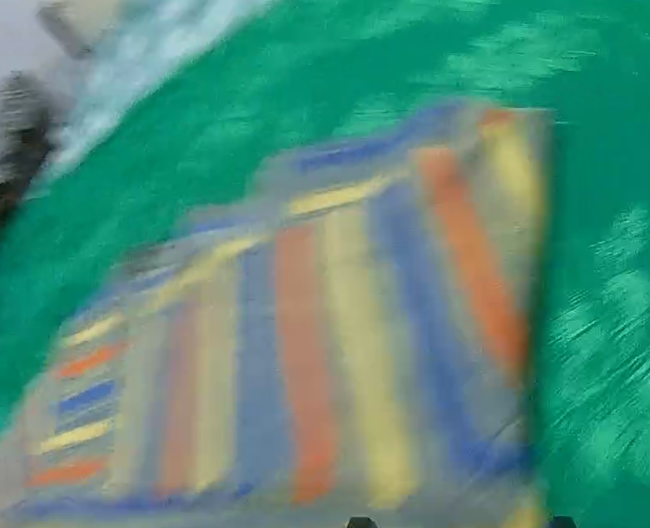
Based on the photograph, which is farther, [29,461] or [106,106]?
[106,106]

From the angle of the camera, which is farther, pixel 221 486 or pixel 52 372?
pixel 52 372

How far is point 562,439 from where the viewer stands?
128mm

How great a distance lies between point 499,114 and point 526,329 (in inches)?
4.25

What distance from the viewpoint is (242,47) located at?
0.628 meters

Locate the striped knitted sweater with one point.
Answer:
[315,362]

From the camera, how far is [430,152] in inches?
8.74

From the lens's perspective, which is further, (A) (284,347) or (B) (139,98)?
(B) (139,98)

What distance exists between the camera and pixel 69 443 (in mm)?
298

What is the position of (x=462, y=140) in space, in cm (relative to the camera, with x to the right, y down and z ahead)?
(5.6, -5.6, 21.4)

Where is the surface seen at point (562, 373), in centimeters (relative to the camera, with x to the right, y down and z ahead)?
(7.1, 3.1, 13.9)

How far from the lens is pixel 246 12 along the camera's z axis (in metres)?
0.872

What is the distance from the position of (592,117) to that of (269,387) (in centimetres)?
17.8

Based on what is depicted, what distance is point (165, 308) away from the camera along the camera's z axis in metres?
0.296

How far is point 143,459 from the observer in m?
0.236

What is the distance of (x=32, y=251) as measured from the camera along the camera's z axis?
730 millimetres

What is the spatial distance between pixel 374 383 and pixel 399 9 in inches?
13.76

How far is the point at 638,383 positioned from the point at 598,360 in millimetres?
15
